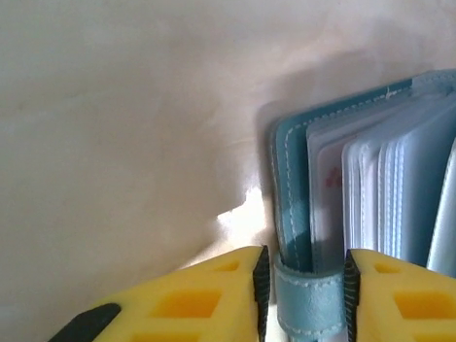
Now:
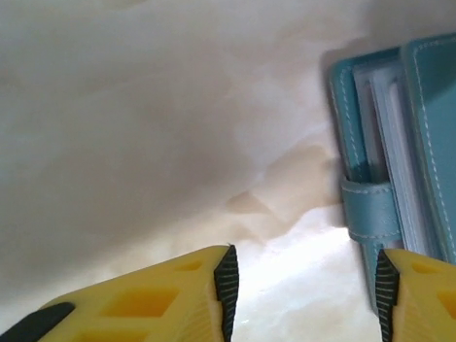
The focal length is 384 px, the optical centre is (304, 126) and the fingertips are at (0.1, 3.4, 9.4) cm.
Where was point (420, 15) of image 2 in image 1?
[431, 33]
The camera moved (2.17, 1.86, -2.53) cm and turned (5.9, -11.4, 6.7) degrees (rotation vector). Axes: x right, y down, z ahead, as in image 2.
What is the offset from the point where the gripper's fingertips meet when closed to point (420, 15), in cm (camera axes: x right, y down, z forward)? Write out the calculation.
Same point in image 1: (431, 33)
Lens distortion: small
Corrected for the turn = (431, 33) rotated by (-5.9, 11.4, -6.7) degrees = (508, 48)
Disparity in x = 508 - 420 = 88 px
Pixels from centre = 508 - 304 = 204 px
Depth = (focal length * move right - pixels from centre * move ahead) / disparity = (384 * 2.17 - 204 * (-2.53)) / 88 = (833.28 - (-516.12)) / 88 = 1349.4 / 88 = 15.3 cm
Right of the camera = (x - centre x) * depth / focal length = (420 - 304) * 15.3 / 384 = 4.6 cm
Down from the camera = (y - centre y) * depth / focal length = (15 - 126) * 15.3 / 384 = -4.4 cm
From the fingertips = (right, down, depth) - fingertips = (4.6, -4.4, 15.3) - (0.1, 3.4, 9.4) = (4.5, -7.8, 5.9) cm
Would closing now pinch that exact spot? no
